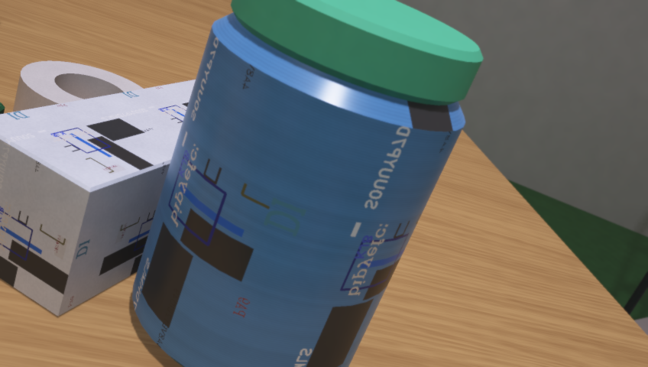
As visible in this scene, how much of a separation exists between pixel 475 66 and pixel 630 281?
10.140ft

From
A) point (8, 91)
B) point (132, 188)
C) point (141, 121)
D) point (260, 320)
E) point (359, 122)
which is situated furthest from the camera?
point (8, 91)

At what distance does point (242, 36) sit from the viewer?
0.17 m

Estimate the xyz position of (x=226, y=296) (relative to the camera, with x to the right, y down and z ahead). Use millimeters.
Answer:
(-26, 30, 180)

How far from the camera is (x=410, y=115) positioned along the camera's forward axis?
16.5 centimetres

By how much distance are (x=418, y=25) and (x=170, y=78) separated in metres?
0.28

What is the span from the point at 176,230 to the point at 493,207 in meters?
0.28

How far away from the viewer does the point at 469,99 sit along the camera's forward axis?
139.49 inches

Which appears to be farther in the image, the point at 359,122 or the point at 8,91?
the point at 8,91

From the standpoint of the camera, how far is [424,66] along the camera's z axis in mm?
160

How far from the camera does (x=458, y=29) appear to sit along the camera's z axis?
11.257 feet

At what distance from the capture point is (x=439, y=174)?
18.8cm

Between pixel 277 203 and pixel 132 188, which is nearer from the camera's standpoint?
pixel 277 203

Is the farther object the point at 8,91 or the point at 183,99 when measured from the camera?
the point at 8,91

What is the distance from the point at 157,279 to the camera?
193 millimetres

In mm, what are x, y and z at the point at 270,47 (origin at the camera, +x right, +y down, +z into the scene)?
(-13, -33, 165)

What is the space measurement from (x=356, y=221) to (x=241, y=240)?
1.19 inches

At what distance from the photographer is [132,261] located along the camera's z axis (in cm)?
22.5

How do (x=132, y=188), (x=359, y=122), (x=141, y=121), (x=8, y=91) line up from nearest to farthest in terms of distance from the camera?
(x=359, y=122), (x=132, y=188), (x=141, y=121), (x=8, y=91)

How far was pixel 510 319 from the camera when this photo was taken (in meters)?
0.30

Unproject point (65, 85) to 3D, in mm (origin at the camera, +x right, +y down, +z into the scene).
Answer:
(-123, -47, 321)

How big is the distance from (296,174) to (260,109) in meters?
0.02

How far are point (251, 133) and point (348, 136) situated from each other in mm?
24
